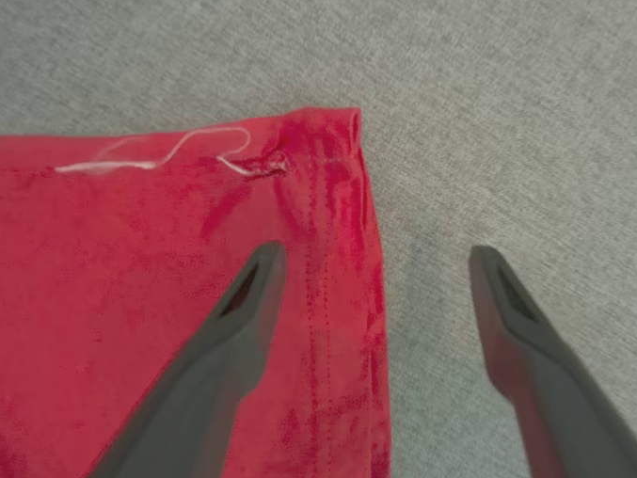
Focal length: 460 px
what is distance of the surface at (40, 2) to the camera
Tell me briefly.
Measured from the camera, the surface at (40, 2) is 13.9 cm away.
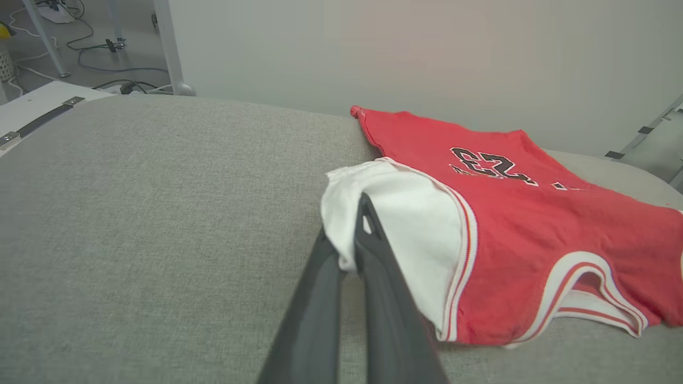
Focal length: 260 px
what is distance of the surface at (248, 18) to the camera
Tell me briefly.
Measured from the camera, the surface at (248, 18) is 49.2 cm away.
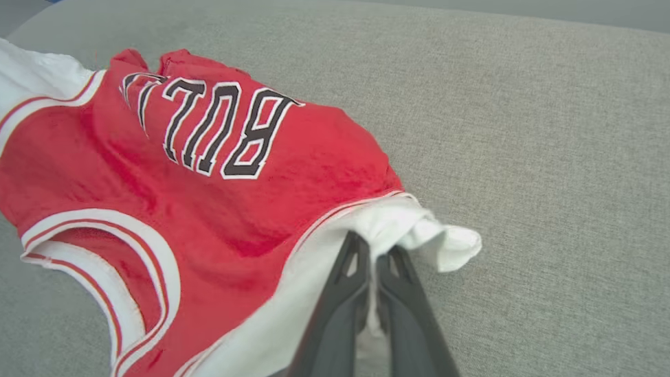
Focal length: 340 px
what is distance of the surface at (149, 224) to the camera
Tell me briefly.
Measured from the camera, the surface at (149, 224) is 23.9 cm away.
